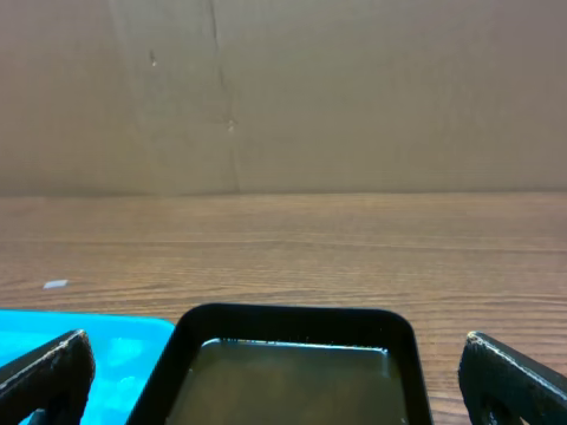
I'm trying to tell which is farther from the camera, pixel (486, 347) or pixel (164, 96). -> Pixel (164, 96)
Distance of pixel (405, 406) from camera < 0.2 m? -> No
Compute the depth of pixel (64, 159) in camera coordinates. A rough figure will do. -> 0.68 m
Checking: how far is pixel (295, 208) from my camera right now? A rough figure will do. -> 0.60 m
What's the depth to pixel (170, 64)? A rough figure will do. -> 0.57 m
